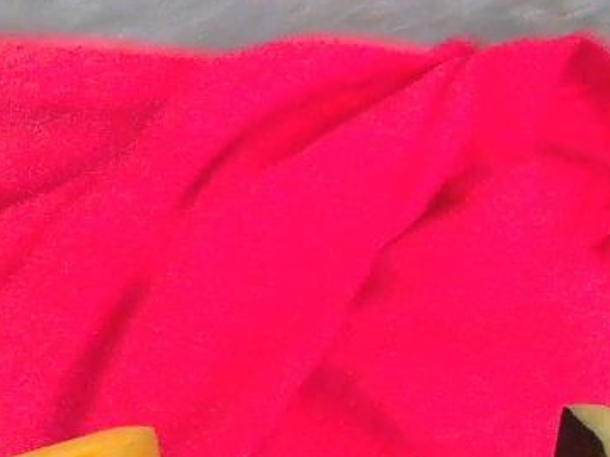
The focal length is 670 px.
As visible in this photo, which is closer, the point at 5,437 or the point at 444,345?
the point at 5,437

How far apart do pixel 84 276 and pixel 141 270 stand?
19 millimetres

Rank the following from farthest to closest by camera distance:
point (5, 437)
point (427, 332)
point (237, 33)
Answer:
point (237, 33)
point (427, 332)
point (5, 437)

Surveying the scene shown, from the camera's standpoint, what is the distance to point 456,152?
0.260 meters

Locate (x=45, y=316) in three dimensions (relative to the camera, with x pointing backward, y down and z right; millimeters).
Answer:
(-229, 29, -86)

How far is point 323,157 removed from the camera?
9.56 inches

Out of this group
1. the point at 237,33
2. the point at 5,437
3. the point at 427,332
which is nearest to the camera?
the point at 5,437

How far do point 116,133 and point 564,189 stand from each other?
0.200 m

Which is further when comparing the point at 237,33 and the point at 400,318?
the point at 237,33

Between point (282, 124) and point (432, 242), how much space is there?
0.073m

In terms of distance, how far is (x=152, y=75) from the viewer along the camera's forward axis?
26.4cm

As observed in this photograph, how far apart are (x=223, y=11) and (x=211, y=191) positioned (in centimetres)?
9.0

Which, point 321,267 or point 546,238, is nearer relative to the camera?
point 321,267

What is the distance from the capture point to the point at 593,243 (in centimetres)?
31.1

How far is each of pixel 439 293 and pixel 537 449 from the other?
3.25 inches

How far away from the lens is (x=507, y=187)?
259 millimetres

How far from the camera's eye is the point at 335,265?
23.1cm

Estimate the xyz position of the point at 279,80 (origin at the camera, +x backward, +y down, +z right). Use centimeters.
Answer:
(-24.9, -5.5, -0.9)

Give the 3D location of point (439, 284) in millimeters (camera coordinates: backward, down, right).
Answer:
(-246, 21, 50)

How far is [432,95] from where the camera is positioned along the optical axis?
0.855 ft

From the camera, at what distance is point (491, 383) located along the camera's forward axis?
264mm

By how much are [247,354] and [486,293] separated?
9.5cm

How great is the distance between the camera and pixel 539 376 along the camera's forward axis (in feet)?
0.875
